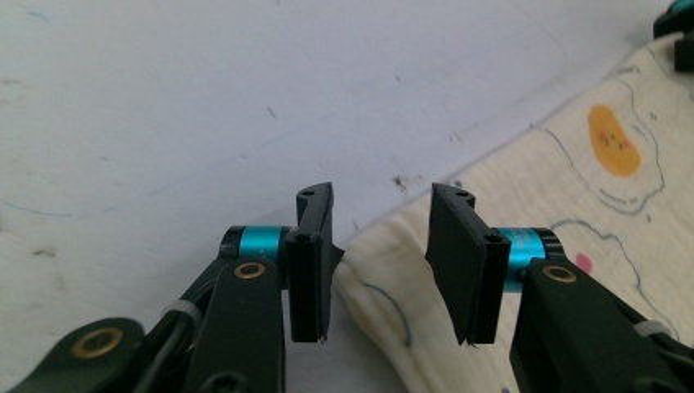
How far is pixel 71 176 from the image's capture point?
112mm

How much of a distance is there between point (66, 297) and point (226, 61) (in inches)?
4.09

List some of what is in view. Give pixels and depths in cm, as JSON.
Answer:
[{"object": "cloth", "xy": [573, 189], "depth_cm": 16.5}]

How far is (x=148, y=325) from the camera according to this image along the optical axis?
0.097m

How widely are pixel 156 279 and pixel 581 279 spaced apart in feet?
0.351

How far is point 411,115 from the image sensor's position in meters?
0.162

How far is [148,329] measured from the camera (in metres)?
0.097

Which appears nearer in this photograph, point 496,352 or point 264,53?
point 496,352

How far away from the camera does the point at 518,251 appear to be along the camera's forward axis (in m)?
0.076

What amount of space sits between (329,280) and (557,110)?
171 mm

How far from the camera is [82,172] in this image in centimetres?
11.3

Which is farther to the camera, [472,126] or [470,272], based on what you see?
[472,126]

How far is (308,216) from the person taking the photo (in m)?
0.080

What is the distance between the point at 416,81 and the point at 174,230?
0.127m

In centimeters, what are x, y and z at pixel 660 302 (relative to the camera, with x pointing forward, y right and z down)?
(14.5, 12.9, 4.3)

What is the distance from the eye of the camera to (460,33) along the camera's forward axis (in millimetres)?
204

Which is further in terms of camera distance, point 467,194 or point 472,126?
point 472,126

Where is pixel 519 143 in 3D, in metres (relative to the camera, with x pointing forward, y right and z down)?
(0.169, 0.082, -0.025)
